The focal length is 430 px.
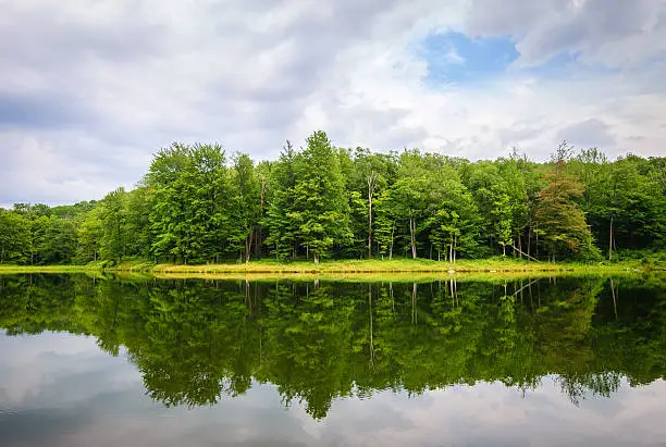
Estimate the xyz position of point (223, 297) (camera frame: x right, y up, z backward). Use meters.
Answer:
(-6.66, -4.50, -26.31)

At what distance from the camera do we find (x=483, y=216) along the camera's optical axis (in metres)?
60.2

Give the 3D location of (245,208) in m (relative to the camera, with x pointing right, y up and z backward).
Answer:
(-11.79, 2.05, -58.19)

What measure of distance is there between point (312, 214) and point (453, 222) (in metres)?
18.3

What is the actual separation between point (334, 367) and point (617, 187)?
206ft

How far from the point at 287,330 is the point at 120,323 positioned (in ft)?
25.3

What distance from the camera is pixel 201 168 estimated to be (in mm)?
57938

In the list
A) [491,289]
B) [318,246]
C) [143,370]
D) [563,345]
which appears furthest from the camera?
[318,246]

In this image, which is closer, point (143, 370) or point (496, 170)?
point (143, 370)

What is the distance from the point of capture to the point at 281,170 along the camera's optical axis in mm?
58344

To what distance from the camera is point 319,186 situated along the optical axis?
54.0 m

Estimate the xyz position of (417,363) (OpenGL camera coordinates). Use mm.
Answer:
(2160, -3595, -11070)

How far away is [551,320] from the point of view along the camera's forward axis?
1739cm

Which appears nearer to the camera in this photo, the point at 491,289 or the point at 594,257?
the point at 491,289

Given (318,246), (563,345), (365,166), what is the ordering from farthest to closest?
1. (365,166)
2. (318,246)
3. (563,345)

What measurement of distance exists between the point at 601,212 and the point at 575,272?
14495 mm

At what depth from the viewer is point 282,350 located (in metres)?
12.3

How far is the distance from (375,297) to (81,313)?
617 inches

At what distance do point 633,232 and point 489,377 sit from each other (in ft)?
201

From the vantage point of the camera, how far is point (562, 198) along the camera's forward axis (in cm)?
5566

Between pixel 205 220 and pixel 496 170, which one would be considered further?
pixel 496 170

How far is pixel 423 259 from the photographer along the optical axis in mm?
56250

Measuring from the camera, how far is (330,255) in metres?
57.2
